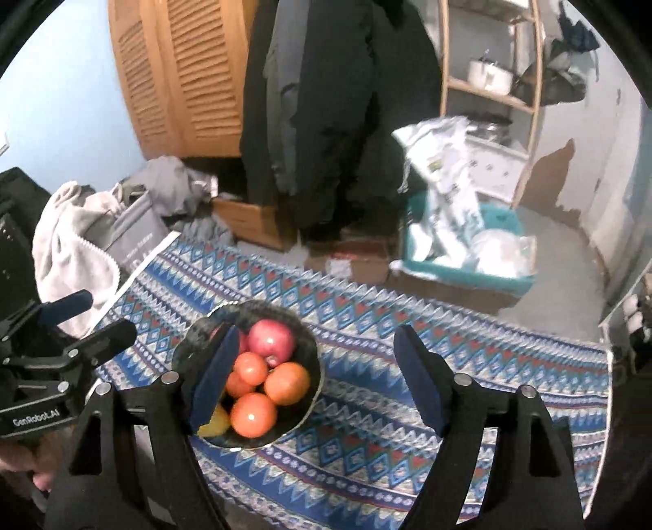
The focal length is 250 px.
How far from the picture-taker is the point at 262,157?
24.59 inches

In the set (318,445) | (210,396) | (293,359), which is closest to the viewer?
(210,396)

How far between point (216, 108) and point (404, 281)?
752 mm

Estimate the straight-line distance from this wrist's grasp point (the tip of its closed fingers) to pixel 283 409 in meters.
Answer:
0.235

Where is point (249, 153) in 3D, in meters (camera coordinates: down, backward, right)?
(-0.307, -0.637, -0.183)

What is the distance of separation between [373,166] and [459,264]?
32.2 cm

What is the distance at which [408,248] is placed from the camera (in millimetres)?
528

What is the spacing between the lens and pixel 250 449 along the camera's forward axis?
0.237m

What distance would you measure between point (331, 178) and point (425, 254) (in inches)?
11.40

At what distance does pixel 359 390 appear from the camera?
312mm

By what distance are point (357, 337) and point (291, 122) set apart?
1.566 feet

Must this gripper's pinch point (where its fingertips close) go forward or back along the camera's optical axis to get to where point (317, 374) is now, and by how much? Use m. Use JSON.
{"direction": "forward", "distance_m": 0.182}

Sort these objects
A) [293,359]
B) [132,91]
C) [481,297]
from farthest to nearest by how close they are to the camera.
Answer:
[132,91], [481,297], [293,359]

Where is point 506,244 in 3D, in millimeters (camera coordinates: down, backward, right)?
(-47, -465, 449)

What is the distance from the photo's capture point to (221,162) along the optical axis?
1.000m

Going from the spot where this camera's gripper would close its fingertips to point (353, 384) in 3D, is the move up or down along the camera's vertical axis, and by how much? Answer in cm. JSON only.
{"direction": "down", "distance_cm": 13.3}

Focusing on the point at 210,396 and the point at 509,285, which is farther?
the point at 509,285

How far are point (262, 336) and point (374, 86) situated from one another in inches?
21.24

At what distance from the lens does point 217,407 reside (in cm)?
27.1

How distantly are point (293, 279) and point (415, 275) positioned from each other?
26.7 centimetres

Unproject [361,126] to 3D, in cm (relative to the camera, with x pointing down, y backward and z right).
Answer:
(-30.5, -49.4, 10.3)

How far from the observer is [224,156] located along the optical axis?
2.567ft

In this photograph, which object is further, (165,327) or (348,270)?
(348,270)

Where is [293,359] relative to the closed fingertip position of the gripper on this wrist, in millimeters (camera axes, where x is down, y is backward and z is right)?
(104, -222, -34)

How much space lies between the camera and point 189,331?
1.227 ft

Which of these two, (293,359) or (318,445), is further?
(293,359)

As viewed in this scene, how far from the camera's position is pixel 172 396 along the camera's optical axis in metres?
0.063
